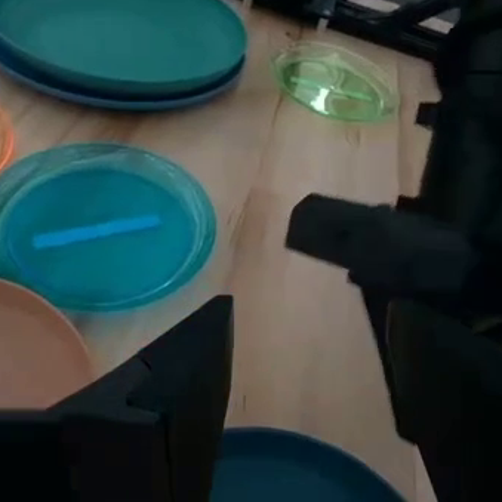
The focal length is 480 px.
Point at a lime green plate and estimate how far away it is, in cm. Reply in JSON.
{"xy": [328, 77], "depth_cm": 57.5}
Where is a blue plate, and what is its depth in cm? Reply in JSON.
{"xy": [12, 65], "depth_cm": 40.3}
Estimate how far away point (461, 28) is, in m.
0.194
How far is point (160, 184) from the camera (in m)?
0.385
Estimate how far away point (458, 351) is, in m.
0.076
